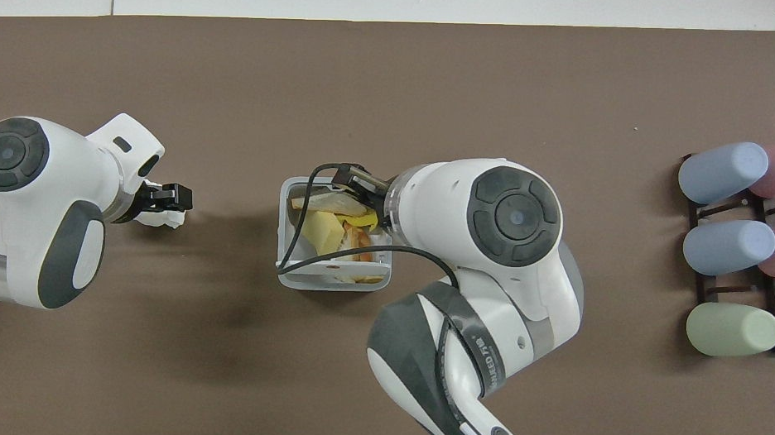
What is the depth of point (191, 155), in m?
0.895
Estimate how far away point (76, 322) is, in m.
0.850
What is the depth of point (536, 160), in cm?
89.8
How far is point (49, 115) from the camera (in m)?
0.898
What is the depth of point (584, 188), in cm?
89.3
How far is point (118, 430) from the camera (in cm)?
83.1
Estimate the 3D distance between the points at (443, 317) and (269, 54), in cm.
64.2
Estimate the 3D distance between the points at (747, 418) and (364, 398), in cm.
57.6
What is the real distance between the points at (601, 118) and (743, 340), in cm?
38.4
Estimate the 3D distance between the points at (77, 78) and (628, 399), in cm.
99.5
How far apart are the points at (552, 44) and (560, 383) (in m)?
0.544
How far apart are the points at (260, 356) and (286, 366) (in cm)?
4.3
